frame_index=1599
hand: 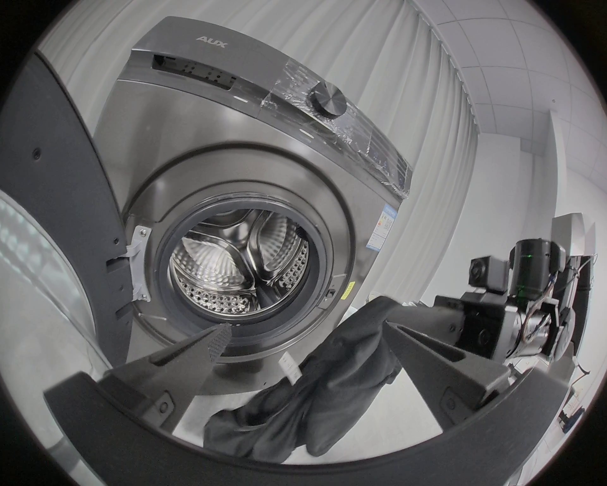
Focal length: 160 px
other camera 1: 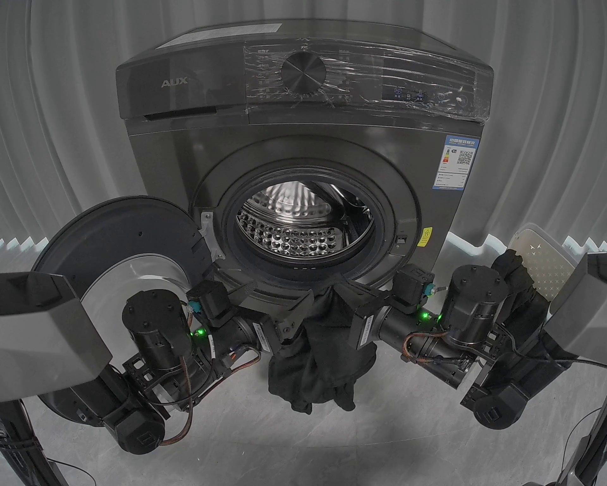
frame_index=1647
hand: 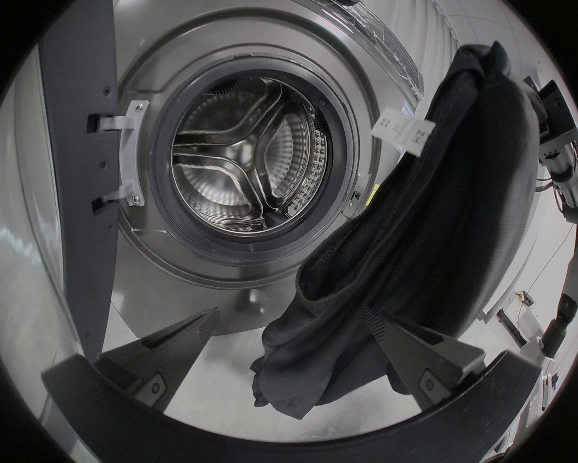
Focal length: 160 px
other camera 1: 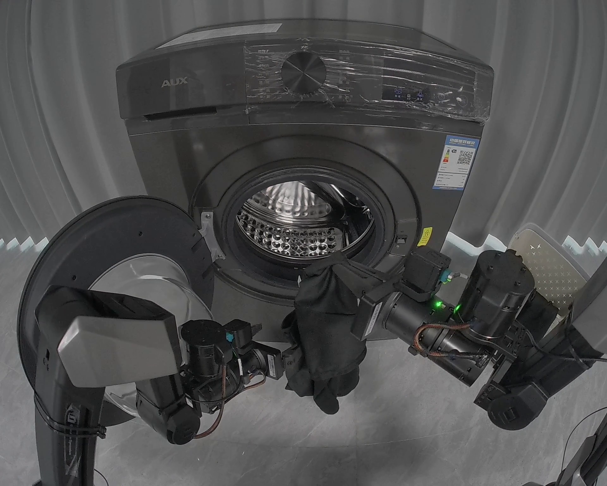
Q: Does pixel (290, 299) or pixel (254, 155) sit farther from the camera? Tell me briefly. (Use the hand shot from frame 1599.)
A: Pixel (290, 299), I'd say.
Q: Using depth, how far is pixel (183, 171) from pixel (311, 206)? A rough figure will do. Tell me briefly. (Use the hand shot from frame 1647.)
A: 39 centimeters
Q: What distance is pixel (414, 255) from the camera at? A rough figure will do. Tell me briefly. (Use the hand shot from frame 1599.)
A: Looks like 135 centimeters.
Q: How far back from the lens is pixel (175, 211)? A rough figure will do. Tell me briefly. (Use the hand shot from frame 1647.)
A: Its depth is about 19 centimeters.
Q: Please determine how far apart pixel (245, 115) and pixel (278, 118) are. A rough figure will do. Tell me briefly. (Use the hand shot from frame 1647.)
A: Just about 11 centimeters.
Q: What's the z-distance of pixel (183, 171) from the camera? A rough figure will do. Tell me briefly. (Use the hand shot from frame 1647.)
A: About 40 centimeters from the camera.
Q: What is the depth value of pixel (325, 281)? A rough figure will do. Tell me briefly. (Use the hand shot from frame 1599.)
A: 36 centimeters.
